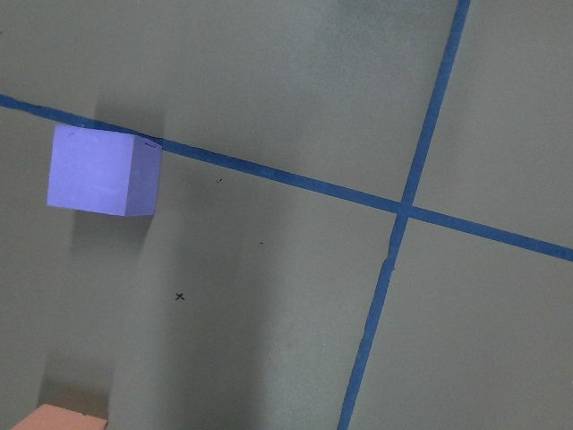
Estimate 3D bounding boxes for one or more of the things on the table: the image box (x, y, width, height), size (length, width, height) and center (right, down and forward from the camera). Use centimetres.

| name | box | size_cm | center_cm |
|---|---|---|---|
| purple cube | [47, 125, 115, 91] | [6.3, 5.8, 5.9] | [-13.9, -3.3, 32.8] |

